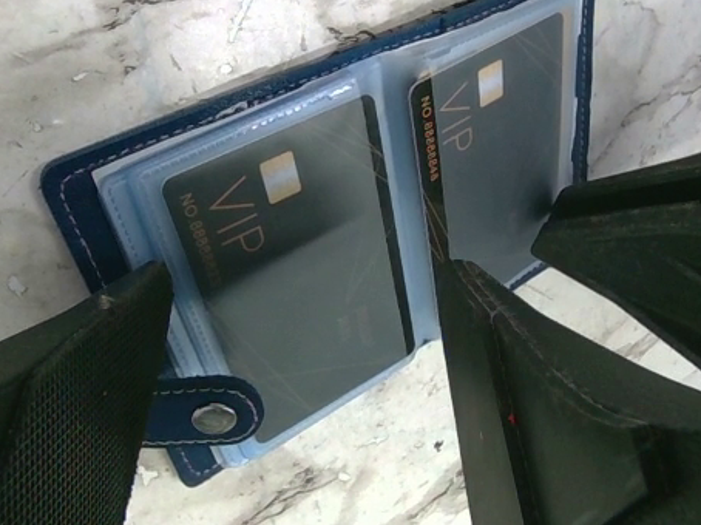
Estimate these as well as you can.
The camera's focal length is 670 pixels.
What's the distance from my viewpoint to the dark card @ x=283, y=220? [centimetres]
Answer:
16 cm
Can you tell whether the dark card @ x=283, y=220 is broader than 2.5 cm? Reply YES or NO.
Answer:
YES
